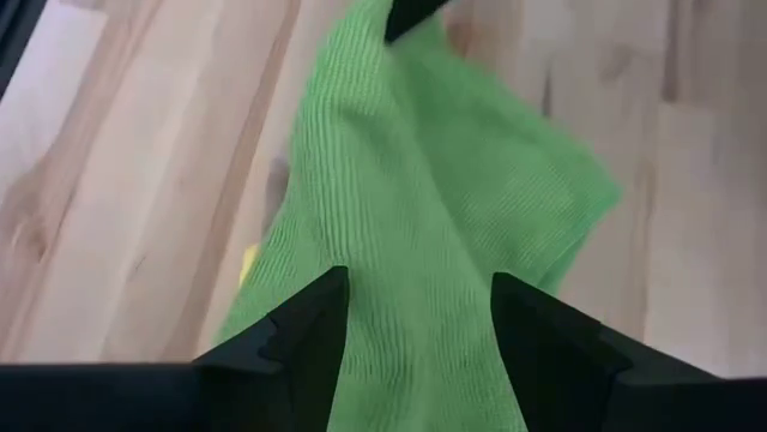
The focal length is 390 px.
The Euclidean distance from the gripper fingertips to the green towel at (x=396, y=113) is six centimetres.
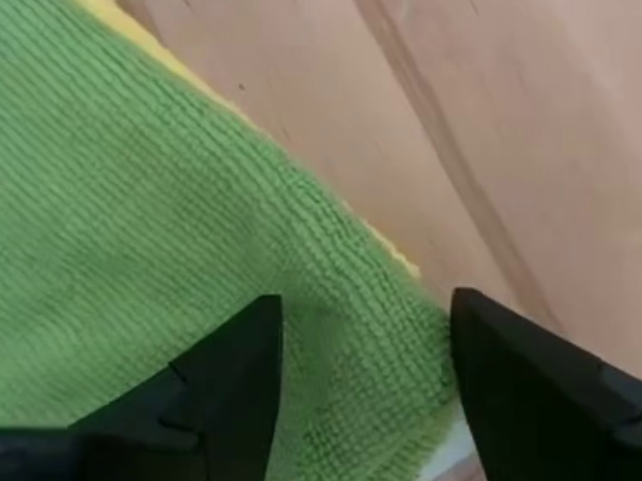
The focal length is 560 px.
The Euclidean distance from the gripper fingertips to the green towel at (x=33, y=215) is eight centimetres.
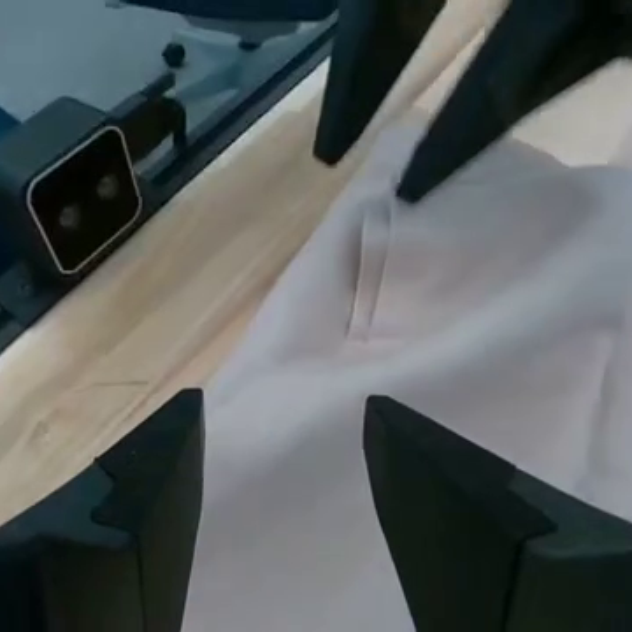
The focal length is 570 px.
The Euclidean distance from the gripper fingertips to the beige cloth at (x=502, y=306) is thirteen centimetres.
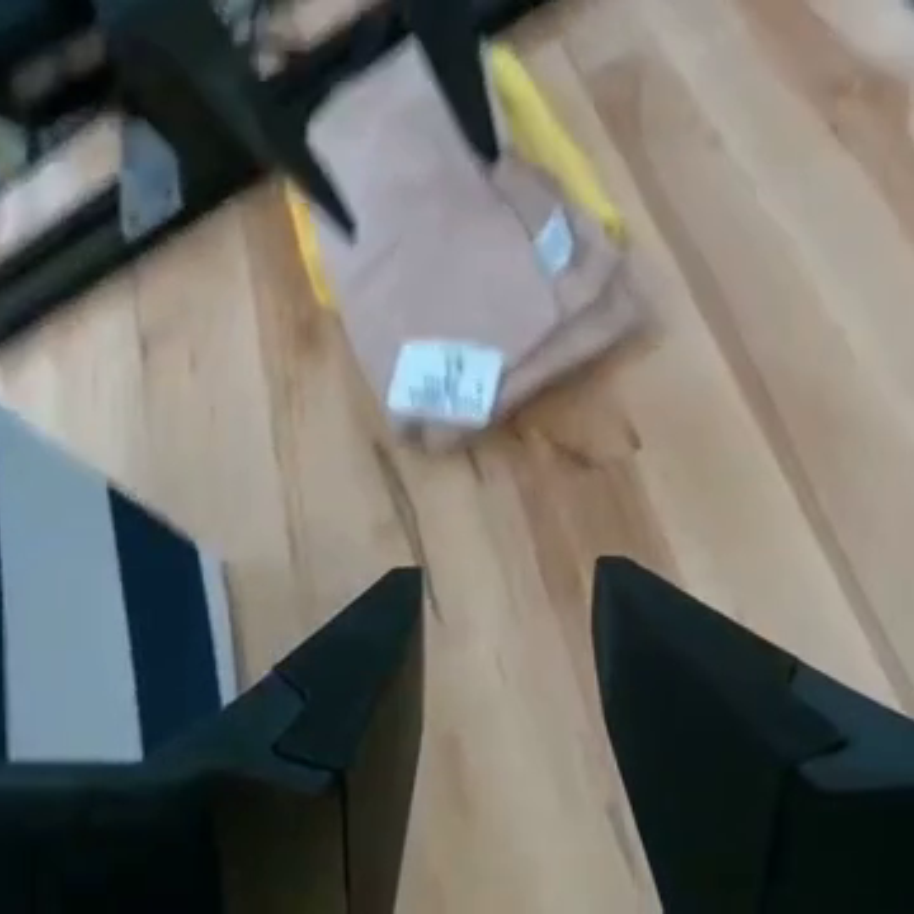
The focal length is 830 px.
The Euclidean distance from the gripper fingertips to the small white care tag at (x=445, y=377) is twenty-seven centimetres.
